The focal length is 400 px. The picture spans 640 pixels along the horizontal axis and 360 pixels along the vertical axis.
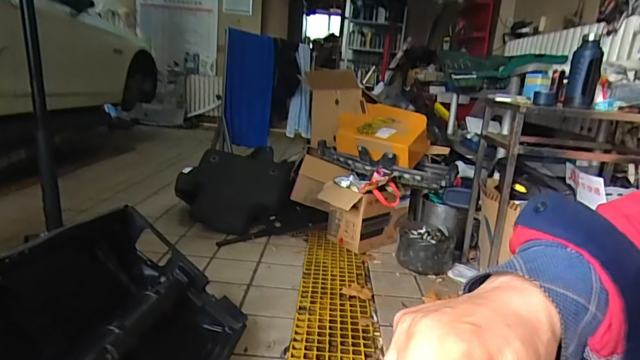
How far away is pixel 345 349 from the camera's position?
132.0 centimetres

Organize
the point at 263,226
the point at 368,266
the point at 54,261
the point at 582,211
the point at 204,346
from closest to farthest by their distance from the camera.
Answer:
the point at 582,211 → the point at 54,261 → the point at 204,346 → the point at 368,266 → the point at 263,226

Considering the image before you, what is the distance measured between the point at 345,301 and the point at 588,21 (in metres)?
2.027

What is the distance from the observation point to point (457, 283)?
5.791 ft

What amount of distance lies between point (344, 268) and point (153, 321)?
3.326 ft

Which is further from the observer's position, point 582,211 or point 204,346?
point 204,346

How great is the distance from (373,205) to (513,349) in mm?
1845

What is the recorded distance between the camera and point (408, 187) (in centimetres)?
216.7

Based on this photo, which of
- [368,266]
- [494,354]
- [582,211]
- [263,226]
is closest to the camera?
[494,354]

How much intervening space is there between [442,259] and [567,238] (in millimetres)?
1627

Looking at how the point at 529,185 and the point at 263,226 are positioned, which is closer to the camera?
the point at 529,185

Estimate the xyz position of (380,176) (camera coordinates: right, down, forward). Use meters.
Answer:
(0.321, -0.016, 2.089)

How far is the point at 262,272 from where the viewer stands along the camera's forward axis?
70.55 inches

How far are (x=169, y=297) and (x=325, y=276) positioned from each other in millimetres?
811

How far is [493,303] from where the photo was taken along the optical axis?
254 mm

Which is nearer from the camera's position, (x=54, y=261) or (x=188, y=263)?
(x=54, y=261)

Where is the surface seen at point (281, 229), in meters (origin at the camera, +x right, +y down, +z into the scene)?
(-0.216, 0.282, 2.280)

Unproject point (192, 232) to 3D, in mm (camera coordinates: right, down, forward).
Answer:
(-693, 283, 2180)

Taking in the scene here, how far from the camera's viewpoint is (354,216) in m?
2.078

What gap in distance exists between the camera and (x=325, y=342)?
134.5 centimetres

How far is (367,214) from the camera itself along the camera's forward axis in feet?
6.718

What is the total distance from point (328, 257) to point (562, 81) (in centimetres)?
130.9

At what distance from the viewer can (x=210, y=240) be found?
83.16 inches
